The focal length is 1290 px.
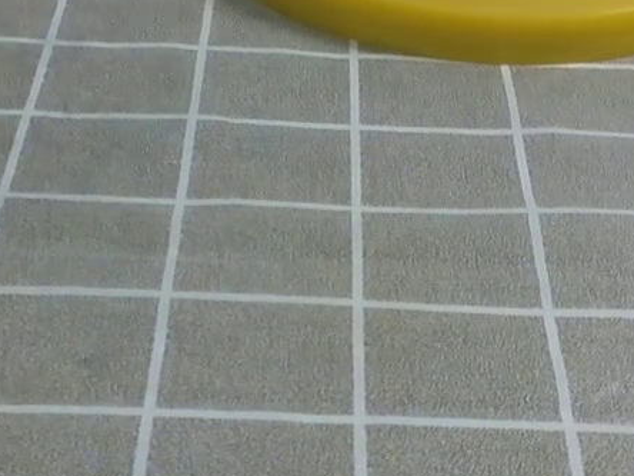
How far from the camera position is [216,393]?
299 millimetres

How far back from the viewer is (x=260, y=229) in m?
0.347

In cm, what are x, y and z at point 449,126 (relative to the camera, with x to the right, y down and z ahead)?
(4.0, -3.3, 39.1)

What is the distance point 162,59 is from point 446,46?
3.56 inches

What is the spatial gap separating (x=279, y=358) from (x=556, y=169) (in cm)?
11.2

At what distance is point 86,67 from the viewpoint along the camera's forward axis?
0.407 m

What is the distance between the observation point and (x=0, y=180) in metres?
0.361

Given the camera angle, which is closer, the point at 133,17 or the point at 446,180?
the point at 446,180

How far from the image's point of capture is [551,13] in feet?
1.355

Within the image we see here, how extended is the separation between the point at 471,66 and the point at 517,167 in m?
0.058

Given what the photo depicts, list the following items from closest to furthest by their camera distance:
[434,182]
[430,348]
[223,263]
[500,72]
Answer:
[430,348] < [223,263] < [434,182] < [500,72]

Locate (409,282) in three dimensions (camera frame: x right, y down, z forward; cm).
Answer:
(2.4, 1.1, 33.2)

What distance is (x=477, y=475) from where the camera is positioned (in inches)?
11.12

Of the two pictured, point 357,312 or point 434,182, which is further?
point 434,182

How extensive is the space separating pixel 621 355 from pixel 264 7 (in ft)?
0.619

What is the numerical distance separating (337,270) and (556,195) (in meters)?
0.071

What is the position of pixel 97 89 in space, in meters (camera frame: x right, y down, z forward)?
(-0.067, -0.045, 0.398)

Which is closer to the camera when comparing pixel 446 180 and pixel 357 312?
pixel 357 312

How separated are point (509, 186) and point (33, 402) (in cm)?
14.9

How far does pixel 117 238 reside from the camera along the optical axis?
0.343 m

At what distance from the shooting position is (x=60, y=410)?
29.3cm

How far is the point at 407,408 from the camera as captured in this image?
0.977 ft

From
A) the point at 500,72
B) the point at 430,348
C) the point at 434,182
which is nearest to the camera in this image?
the point at 430,348
